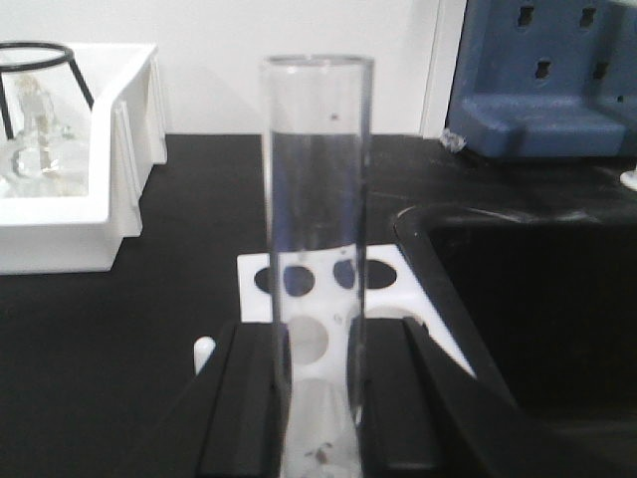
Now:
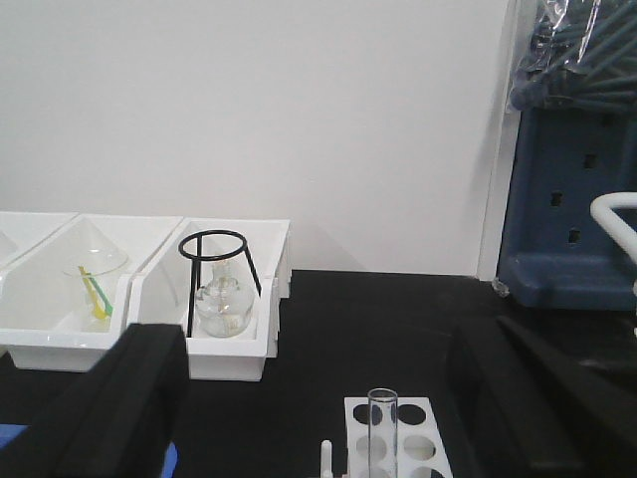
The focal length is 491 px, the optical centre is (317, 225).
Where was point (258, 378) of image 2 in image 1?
[107, 266]
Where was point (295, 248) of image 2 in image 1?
[172, 101]
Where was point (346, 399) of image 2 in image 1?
[241, 260]
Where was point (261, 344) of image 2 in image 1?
[97, 202]
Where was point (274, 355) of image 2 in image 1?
[135, 232]
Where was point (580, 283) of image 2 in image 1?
[555, 123]
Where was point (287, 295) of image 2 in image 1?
[161, 160]
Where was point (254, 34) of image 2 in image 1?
out of view
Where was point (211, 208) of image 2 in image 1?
[37, 39]
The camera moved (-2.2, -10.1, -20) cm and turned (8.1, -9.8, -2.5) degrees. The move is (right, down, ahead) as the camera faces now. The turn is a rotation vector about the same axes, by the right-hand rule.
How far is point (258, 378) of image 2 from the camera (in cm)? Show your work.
Same point in image 1: (107, 266)
Lens distortion: small
Without the rotation = (107, 266) rotated by (-8.1, 9.8, 2.5) degrees = (194, 326)
Parallax in x = 194 - 258 = -64 px
Pixels from centre = 194 - 317 = -123 px
Depth = (focal length * move right - pixels from centre * move ahead) / parallax = (491 * (-2.2) - (-123) * (-20)) / (-64) = (-1080.2 - 2460) / (-64) = -3540.2 / (-64) = 55.3 cm
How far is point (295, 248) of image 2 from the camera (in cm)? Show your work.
Same point in image 1: (172, 101)
Lens distortion: small
Without the rotation = (172, 101) rotated by (-8.1, 9.8, 2.5) degrees = (266, 172)
Parallax in y = 172 - 248 = -76 px
Pixels from centre = 172 - 225 = -53 px
Depth = (focal length * move down - pixels from centre * move ahead) / parallax = (491 * (-10.1) - (-53) * (-20)) / (-76) = (-4959.1 - 1060) / (-76) = -6019.1 / (-76) = 79.2 cm
